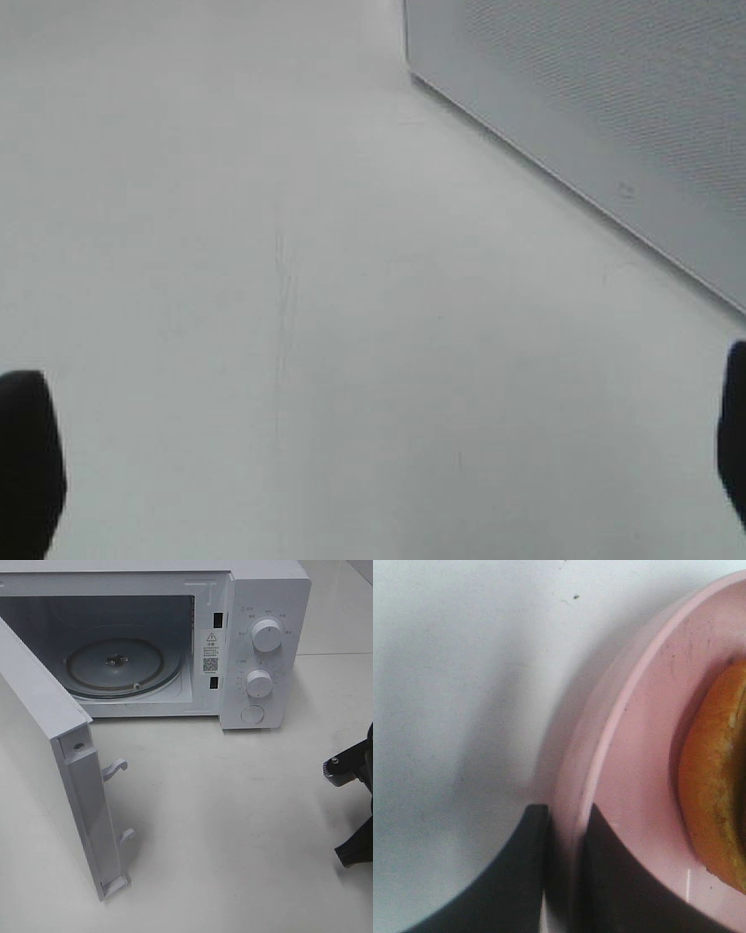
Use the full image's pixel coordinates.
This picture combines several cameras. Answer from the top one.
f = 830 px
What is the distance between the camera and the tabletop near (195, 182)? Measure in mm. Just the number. 505
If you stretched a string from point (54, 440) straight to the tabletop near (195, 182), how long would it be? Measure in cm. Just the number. 39
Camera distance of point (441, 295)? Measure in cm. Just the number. 44
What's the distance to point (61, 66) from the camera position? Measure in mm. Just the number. 578
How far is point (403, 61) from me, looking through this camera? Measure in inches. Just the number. 22
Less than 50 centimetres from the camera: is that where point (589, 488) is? yes
